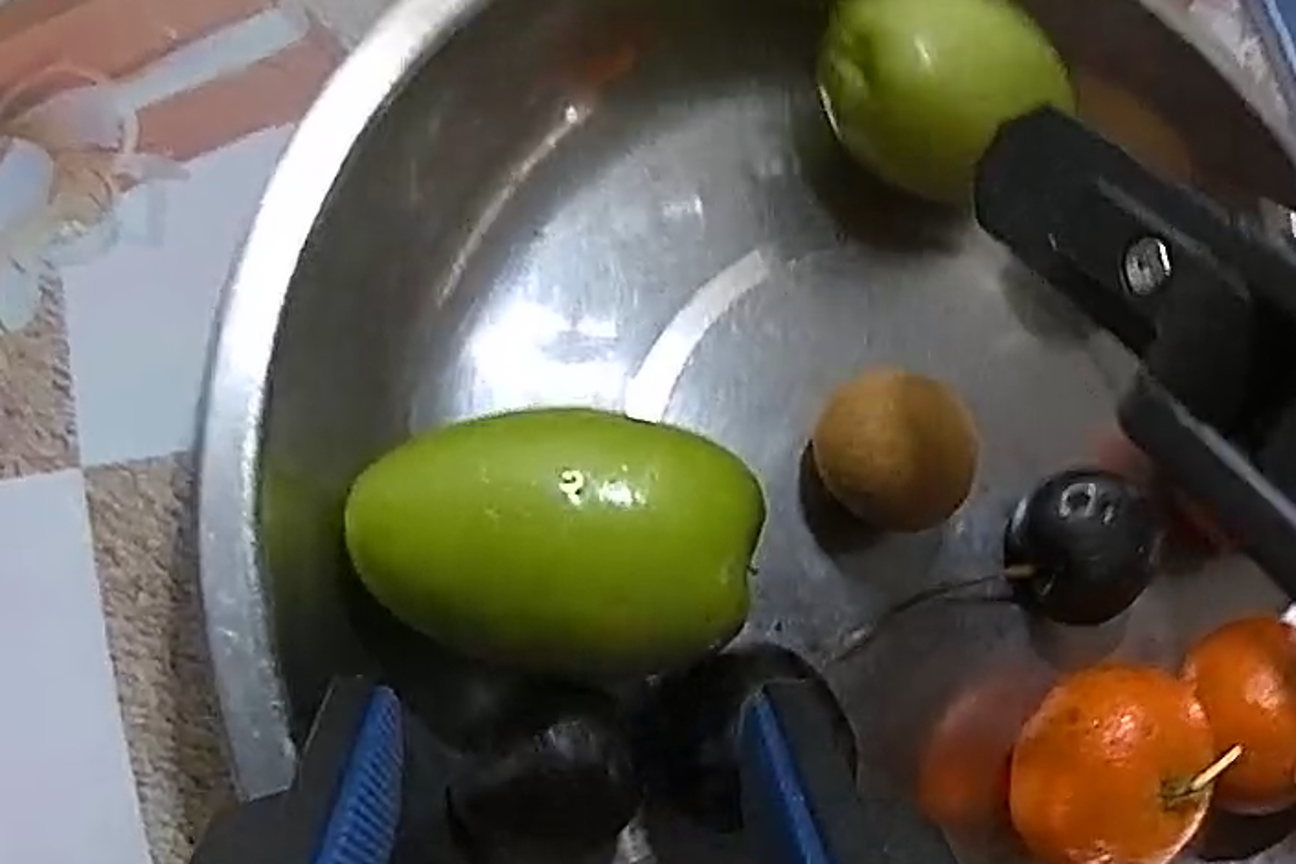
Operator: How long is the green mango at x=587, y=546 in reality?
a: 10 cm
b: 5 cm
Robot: b
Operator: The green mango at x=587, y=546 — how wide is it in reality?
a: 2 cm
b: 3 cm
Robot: b
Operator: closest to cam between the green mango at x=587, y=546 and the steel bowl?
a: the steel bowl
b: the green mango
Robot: b
